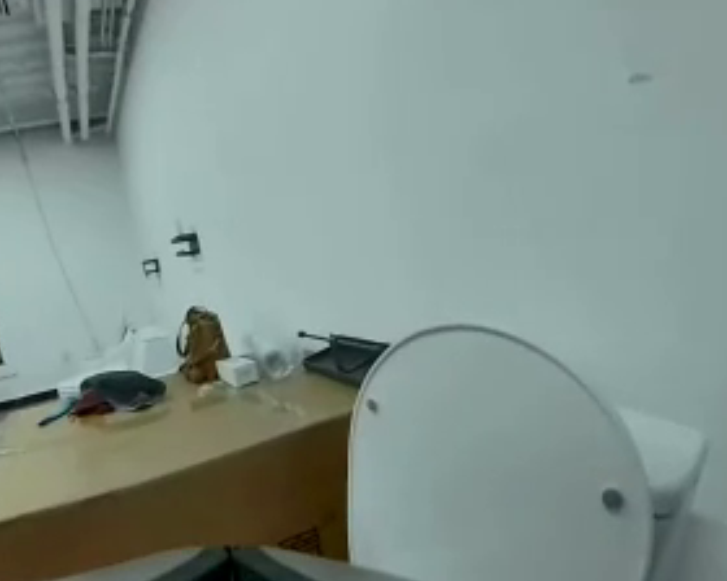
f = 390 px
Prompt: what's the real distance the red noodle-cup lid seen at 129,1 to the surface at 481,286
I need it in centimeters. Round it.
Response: no red noodle-cup lid in view

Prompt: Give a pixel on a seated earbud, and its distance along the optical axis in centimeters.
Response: seated earbud not found

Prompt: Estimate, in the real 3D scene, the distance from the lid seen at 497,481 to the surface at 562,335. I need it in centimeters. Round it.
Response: 25

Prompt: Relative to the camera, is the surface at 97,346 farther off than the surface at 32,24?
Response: yes

